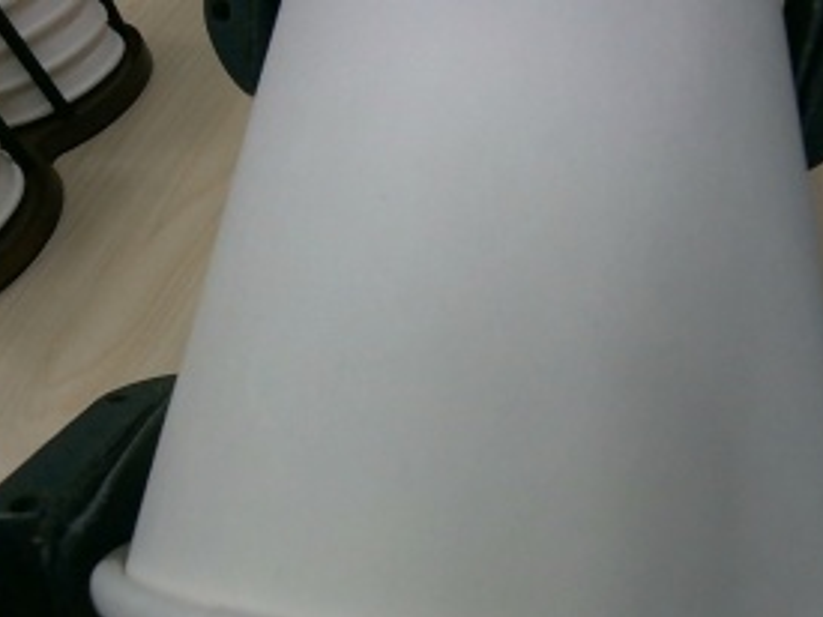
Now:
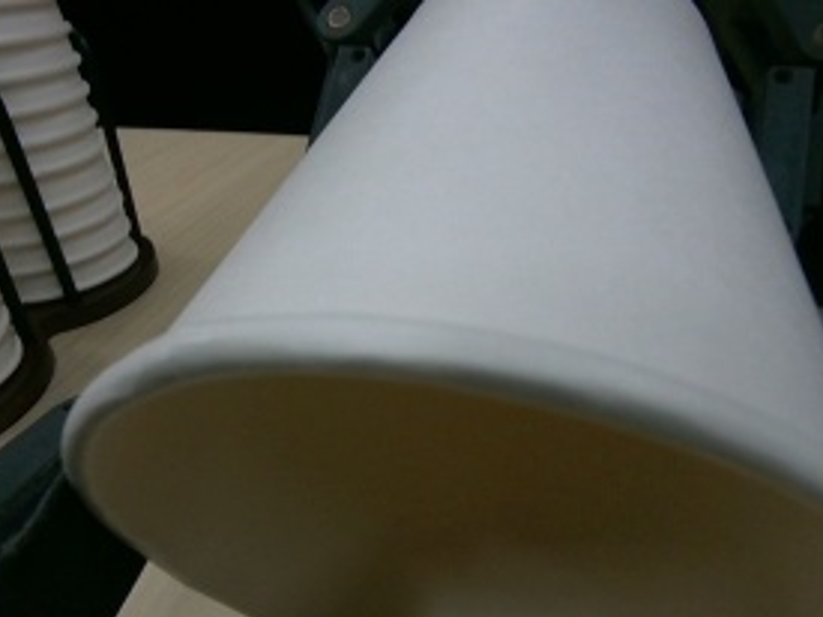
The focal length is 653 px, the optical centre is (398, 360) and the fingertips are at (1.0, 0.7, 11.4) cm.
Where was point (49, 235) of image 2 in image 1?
[15, 40]
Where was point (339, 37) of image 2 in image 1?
out of view
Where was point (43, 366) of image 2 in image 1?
[50, 192]
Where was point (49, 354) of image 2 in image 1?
[54, 179]
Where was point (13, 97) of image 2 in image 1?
out of view
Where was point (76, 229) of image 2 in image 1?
[42, 27]
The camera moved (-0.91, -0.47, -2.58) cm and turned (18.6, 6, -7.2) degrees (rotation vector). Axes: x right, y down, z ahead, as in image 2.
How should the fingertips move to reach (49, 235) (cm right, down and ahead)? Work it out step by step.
Match in image 1: (15, 40)
Lens distortion: small
With the camera's turn undone = (15, 40) rotated by (-18.6, -6, 7.2) degrees = (-5, 216)
Shift in x = -5 - 49 = -54 px
Pixels from centre = -5 - 398 = -403 px
Depth = (focal length * move right - pixels from centre * move ahead) / shift = (653 * (-0.91) - (-403) * (-2.58)) / (-54) = (-594.23 - 1039.74) / (-54) = -1633.97 / (-54) = 30.3 cm
Right of the camera: about -16.4 cm
Down from the camera: about -5.9 cm
Offset = (right, down, depth) - fingertips = (-16.4, -5.9, 30.3) - (1.0, 0.7, 11.4) = (-17.4, -6.6, 18.9) cm
Would the fingertips close on that exact spot? no
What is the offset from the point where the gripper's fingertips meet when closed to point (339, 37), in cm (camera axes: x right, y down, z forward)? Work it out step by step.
Match in image 1: out of view, so can't triangulate
Estimated depth: about 11.6 cm
Right of the camera = (x - centre x) * depth / focal length = (339 - 398) * 11.6 / 653 = -1.0 cm
Down from the camera = (y - centre y) * depth / focal length = (37 - 360) * 11.6 / 653 = -5.7 cm
Offset = (right, down, depth) - fingertips = (-1.0, -5.7, 11.6) - (1.0, 0.7, 11.4) = (-2.0, -6.4, 0.2) cm
Would the fingertips close on that exact spot? no
